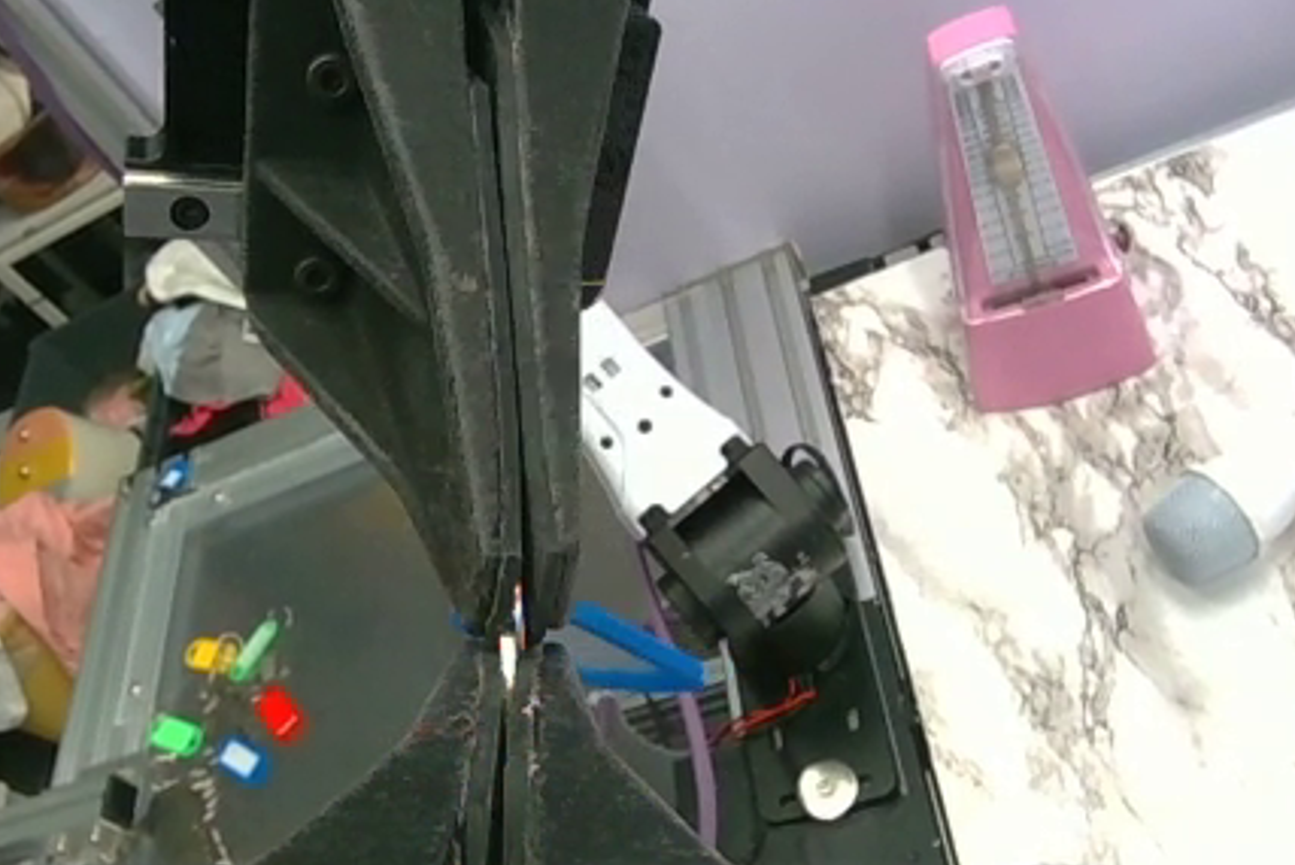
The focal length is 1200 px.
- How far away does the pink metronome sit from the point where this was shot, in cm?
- I'd estimate 60.2 centimeters.
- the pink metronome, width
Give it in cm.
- I'd say 6.6 centimeters.
